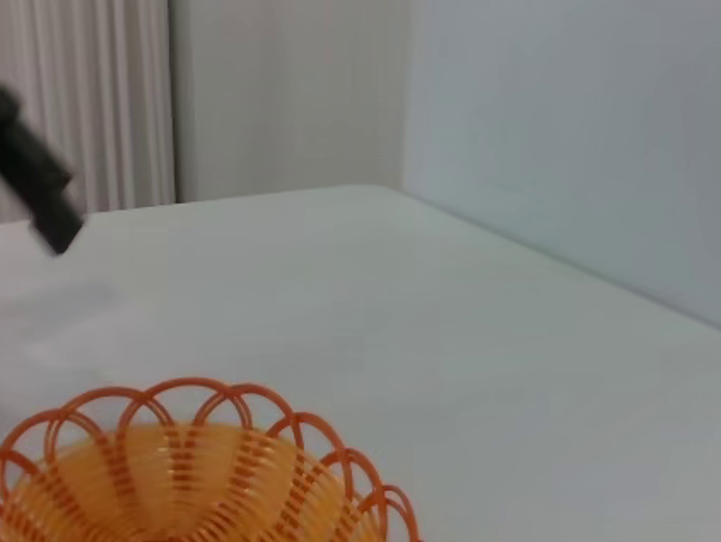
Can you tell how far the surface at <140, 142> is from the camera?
The estimated depth of the surface at <140, 142> from the camera is 192.6 cm.
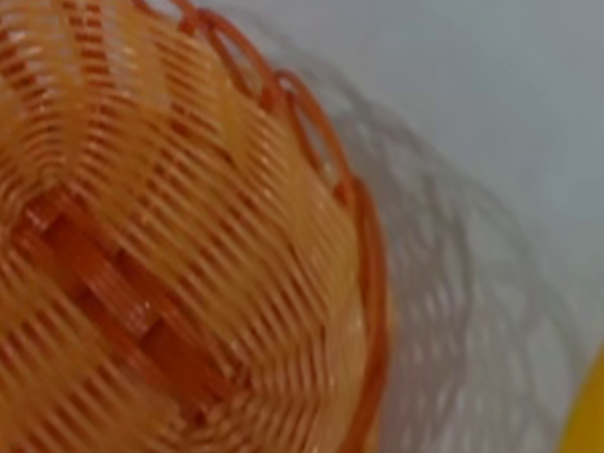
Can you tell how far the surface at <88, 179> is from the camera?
The estimated depth of the surface at <88, 179> from the camera is 28.3 cm.
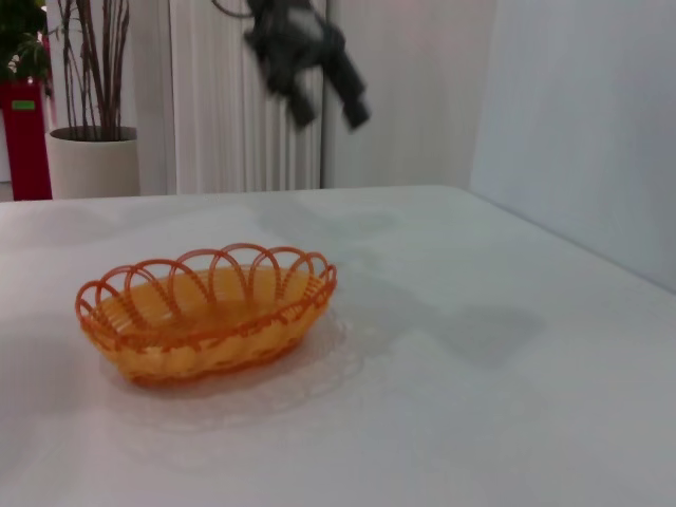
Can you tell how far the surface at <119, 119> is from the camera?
The estimated depth of the surface at <119, 119> from the camera is 242.2 cm.
